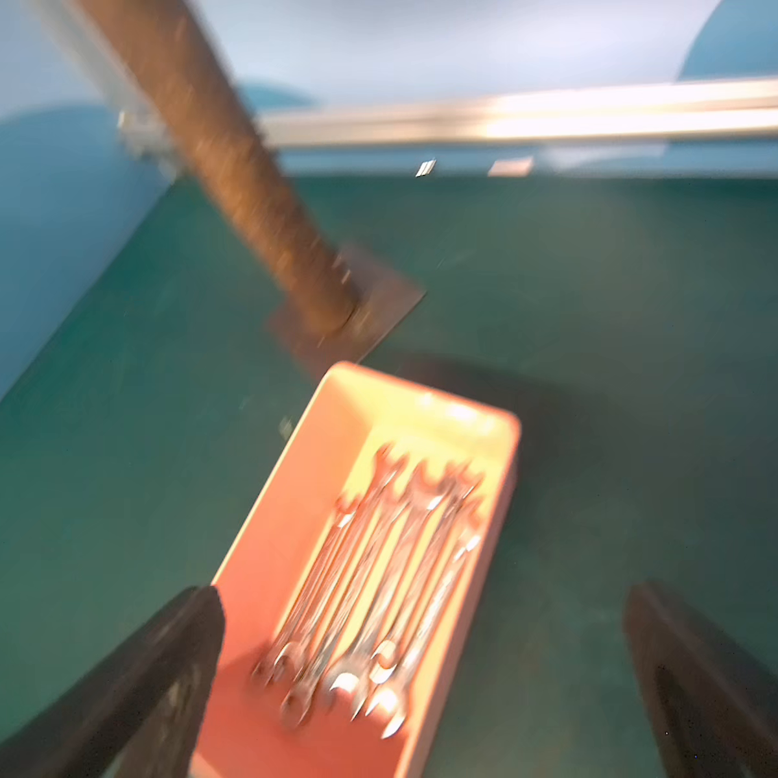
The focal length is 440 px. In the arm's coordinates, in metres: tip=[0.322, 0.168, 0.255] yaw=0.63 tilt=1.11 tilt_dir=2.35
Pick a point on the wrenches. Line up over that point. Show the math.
Wrenches: at (386, 586)
Spot straight below the gripper: (521, 693)
Error right in the image ~ -0.095 m
Error up in the image ~ 0.065 m
Image right, in the arm's axes = (cos(yaw), sin(yaw)) = (cos(0.63), sin(0.63)) = (0.808, 0.589)
Image up, in the arm's axes = (-sin(yaw), cos(yaw)) = (-0.589, 0.808)
Move = error right * image right + error up * image up = -0.095 * (0.808, 0.589) + 0.065 * (-0.589, 0.808) = (-0.115, -0.003) m
Target = tip + move = (0.322, 0.168) + (-0.115, -0.003) = (0.207, 0.165) m
Distance to move = sqrt((-0.115)**2 + (-0.003)**2) = 0.115 m
Lined up before the move (within 0.02 m)? 0.115 >= 0.02, so no
